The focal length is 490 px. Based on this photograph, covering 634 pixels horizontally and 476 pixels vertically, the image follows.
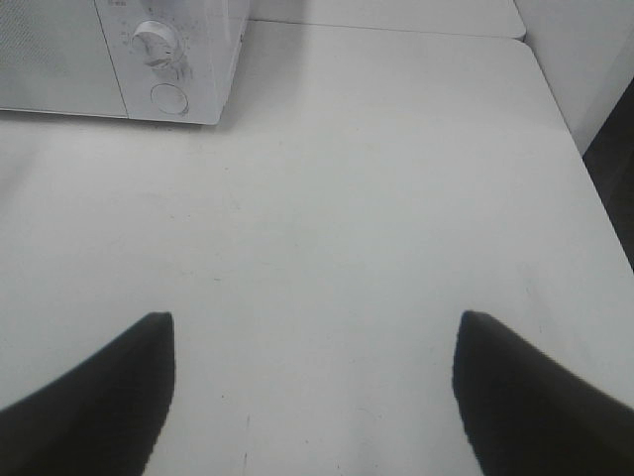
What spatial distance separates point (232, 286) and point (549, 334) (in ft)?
0.85

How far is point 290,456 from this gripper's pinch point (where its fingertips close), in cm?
24.5

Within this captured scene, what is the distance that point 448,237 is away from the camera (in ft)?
1.50

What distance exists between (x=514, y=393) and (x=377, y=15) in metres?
0.70

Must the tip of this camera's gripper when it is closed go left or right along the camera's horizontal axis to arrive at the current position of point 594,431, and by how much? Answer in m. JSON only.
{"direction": "right", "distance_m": 0.039}

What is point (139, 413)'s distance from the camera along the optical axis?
9.7 centimetres

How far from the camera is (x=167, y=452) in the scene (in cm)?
32.7

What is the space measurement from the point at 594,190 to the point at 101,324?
480mm

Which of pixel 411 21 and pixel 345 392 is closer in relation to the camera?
pixel 345 392

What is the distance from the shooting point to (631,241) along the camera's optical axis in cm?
55.3

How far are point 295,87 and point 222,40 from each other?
0.12m

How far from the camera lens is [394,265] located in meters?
0.43

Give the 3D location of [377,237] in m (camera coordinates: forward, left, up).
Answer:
(0.452, -0.056, -0.017)

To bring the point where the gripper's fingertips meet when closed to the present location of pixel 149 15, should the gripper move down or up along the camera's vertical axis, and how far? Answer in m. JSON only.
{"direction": "up", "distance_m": 0.204}

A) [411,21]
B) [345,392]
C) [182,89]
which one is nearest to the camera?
[345,392]

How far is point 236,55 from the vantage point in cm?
58.1

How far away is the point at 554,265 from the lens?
1.457 ft

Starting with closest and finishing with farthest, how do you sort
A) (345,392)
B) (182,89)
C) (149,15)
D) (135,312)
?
1. (345,392)
2. (135,312)
3. (149,15)
4. (182,89)

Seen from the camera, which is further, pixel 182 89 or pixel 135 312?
pixel 182 89

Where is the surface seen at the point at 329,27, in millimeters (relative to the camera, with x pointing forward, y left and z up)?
(684, -17, 263)

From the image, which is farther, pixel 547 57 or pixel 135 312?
pixel 547 57

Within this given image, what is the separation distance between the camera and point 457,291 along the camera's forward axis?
42.0 cm

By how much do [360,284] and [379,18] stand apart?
44.6 cm

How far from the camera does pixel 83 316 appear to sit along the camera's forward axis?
1.263 feet

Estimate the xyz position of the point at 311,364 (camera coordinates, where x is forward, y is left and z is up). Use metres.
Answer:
(0.370, 0.004, -0.109)

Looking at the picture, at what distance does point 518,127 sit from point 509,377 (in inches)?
20.85

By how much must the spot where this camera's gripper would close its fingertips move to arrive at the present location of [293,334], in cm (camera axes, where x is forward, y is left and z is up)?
(26.5, 1.8, -5.9)
